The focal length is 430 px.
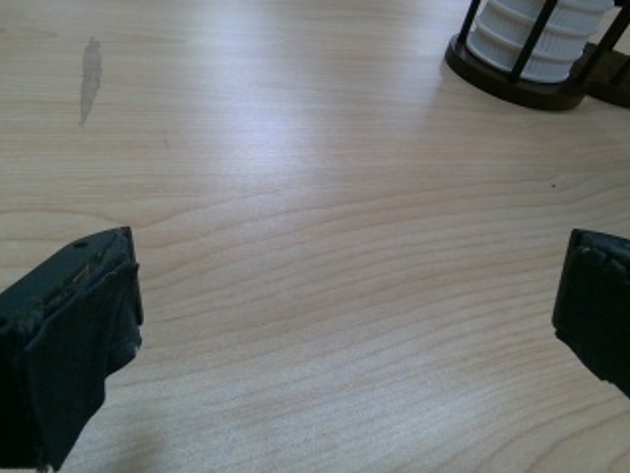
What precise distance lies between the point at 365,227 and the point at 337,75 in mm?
139

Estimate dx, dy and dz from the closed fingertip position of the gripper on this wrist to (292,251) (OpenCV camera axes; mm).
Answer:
(-15, 3, 49)

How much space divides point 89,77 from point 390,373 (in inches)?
8.07

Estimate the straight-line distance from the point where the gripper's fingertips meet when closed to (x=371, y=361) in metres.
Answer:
0.045

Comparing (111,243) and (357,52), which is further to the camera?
(357,52)

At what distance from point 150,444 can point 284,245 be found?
3.18 inches

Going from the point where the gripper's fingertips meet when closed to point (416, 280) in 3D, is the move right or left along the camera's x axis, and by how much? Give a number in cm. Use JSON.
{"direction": "right", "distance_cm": 3.2}

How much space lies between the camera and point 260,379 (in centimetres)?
12.3

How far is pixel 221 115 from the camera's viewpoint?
21.7cm

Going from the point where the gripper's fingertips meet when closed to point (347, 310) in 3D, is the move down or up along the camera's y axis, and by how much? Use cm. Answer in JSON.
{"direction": "down", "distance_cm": 2.3}

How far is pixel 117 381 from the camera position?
114 millimetres

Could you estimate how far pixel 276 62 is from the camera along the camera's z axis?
10.70 inches

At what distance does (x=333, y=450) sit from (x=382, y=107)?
0.656ft

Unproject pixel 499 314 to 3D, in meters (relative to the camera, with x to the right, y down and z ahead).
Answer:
(0.068, 0.029, 0.160)

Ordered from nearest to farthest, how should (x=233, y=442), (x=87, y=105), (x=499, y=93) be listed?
(x=233, y=442) → (x=87, y=105) → (x=499, y=93)

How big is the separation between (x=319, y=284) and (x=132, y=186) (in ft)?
0.277

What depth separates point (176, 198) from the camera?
16.8 cm

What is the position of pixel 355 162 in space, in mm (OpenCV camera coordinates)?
(20, -36, 211)

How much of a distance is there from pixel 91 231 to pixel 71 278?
3.67 inches

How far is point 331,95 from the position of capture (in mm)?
255

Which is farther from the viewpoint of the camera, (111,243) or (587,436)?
(587,436)

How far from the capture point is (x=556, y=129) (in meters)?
0.285

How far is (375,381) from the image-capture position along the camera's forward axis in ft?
0.428

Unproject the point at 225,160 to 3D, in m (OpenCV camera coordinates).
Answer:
(-0.040, -0.034, 0.191)

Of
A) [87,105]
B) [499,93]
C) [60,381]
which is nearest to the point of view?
[60,381]

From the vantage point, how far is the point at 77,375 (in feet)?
0.215

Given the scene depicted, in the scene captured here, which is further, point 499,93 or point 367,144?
point 499,93
